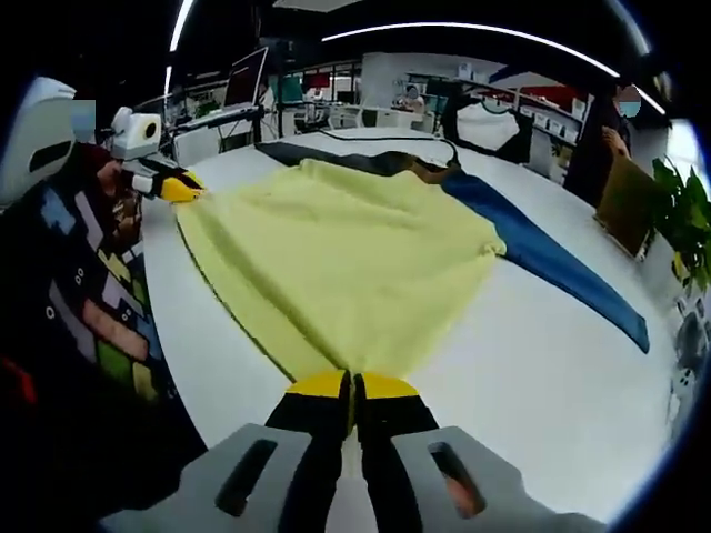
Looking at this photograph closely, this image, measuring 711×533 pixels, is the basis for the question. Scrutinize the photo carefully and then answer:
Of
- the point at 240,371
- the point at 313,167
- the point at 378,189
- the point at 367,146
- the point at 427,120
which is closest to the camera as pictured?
the point at 240,371

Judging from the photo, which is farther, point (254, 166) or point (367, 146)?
point (367, 146)

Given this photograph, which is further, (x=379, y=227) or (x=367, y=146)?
(x=367, y=146)

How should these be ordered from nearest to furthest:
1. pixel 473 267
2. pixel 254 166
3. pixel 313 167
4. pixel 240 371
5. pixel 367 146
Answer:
1. pixel 240 371
2. pixel 473 267
3. pixel 313 167
4. pixel 254 166
5. pixel 367 146

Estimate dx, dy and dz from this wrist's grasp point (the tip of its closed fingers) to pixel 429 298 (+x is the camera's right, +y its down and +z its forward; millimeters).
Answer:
(45, -31, 40)

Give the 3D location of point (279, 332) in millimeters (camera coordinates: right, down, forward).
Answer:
(-47, 43, 141)

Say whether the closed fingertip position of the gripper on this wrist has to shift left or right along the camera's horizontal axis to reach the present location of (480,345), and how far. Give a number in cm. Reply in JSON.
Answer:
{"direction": "right", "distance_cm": 7.7}

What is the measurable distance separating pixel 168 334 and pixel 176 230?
16.8 cm

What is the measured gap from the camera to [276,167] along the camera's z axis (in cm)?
41.3

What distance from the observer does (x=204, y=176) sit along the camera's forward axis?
39.5 centimetres

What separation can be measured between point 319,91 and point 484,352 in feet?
18.085

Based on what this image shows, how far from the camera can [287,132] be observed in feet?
6.569

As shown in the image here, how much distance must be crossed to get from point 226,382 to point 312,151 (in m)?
0.516

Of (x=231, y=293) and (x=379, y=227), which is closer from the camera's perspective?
(x=231, y=293)

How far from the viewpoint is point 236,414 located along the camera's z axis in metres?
0.098

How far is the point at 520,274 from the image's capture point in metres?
0.201

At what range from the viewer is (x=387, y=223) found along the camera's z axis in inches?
9.57

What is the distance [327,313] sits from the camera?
15.0 cm

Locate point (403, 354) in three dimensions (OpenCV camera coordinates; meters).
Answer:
(0.031, 0.054, 0.133)

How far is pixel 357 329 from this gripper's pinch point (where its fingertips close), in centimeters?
2.4

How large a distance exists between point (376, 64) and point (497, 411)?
7.076 meters

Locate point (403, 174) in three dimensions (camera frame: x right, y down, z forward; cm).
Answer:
(7.6, -13.6, 32.9)

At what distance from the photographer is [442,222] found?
9.93 inches

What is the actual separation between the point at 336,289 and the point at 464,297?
0.102 meters

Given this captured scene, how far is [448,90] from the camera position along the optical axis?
105.42 inches

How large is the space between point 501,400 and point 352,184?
292mm

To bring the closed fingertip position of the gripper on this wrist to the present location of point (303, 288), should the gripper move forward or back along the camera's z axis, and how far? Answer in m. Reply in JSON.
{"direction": "forward", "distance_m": 0.038}
